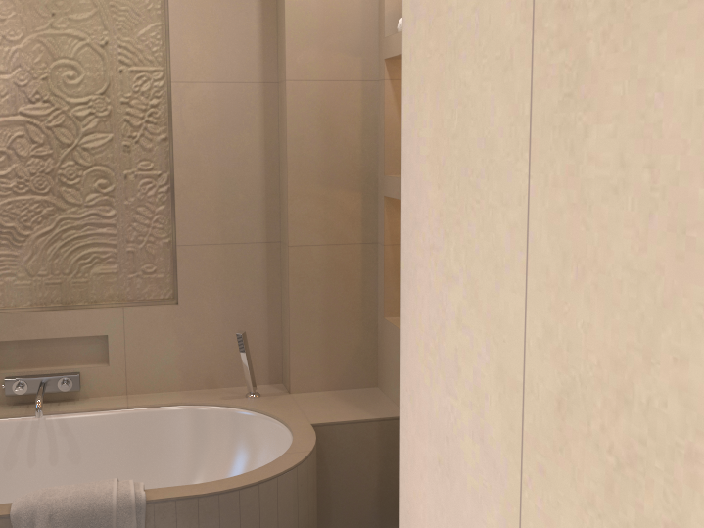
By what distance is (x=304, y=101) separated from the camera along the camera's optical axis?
3.34 metres

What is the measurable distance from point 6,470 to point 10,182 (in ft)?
3.55

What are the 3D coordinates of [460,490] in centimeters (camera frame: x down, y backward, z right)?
(14, -55, 7)

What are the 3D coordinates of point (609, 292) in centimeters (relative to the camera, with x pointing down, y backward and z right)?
(1, -38, 11)

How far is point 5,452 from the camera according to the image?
3185 mm

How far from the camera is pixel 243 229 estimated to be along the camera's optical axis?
350 centimetres

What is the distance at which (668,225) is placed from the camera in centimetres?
33

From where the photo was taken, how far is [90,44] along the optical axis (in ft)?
10.7

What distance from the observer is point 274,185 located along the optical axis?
3511mm

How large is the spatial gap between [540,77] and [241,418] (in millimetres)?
3024

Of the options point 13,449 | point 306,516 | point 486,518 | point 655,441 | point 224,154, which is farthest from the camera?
point 224,154

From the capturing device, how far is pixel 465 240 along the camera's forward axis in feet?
1.73

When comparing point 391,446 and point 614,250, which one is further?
point 391,446

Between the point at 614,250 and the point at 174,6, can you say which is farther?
the point at 174,6

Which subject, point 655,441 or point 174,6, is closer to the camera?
point 655,441

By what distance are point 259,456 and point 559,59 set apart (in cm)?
298

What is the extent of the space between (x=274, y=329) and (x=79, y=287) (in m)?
0.80

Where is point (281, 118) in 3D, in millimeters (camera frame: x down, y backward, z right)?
(-578, -3426, -280)

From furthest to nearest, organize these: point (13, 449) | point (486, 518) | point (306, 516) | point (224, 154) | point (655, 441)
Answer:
point (224, 154)
point (13, 449)
point (306, 516)
point (486, 518)
point (655, 441)

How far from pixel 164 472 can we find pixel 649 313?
3.18 meters

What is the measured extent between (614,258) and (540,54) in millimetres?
115

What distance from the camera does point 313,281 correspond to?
3457 millimetres

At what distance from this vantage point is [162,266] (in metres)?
3.46
